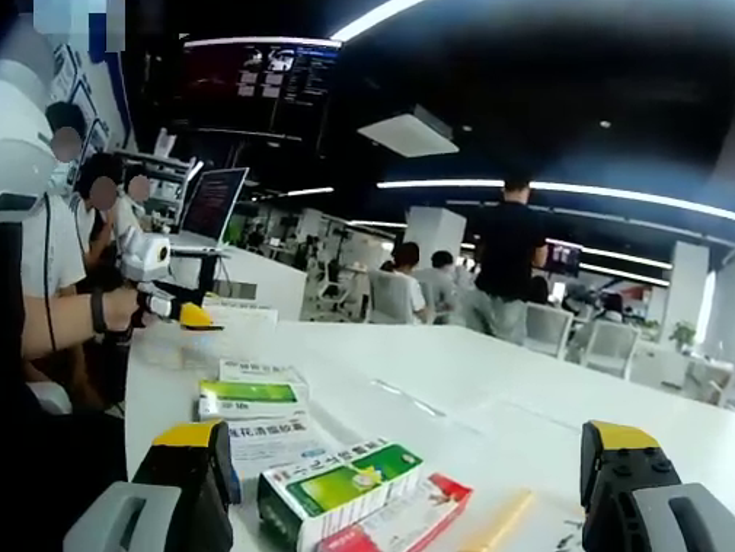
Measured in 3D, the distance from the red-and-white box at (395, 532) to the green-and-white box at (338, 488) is 5.3 cm.
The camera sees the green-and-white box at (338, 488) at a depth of 16.6 cm.
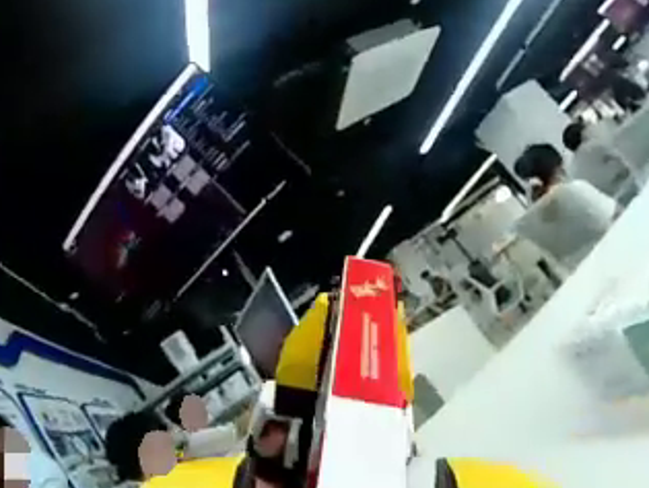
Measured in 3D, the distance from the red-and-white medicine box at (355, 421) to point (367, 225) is 531.2 cm.
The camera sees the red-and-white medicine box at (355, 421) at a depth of 11.6 cm.
